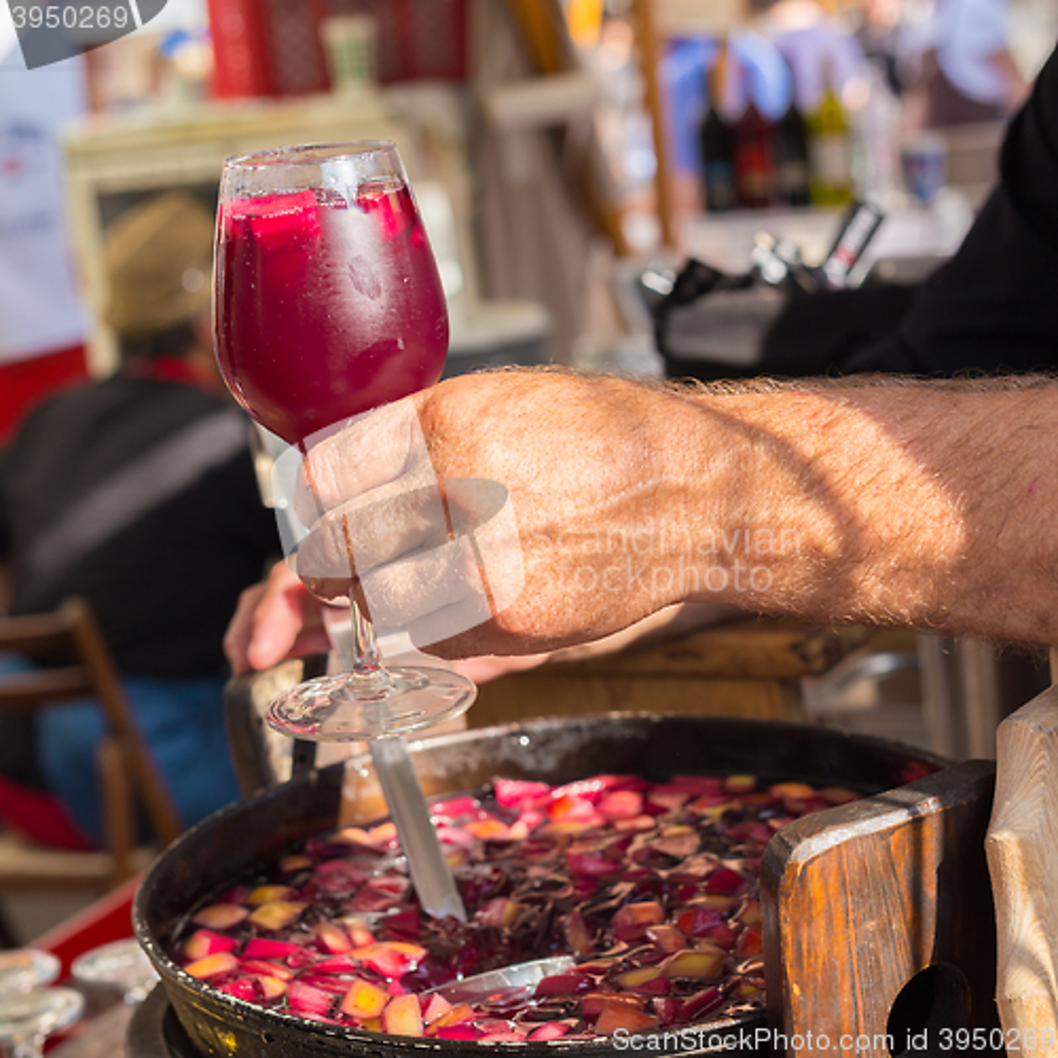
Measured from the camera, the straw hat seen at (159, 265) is 206 cm away.
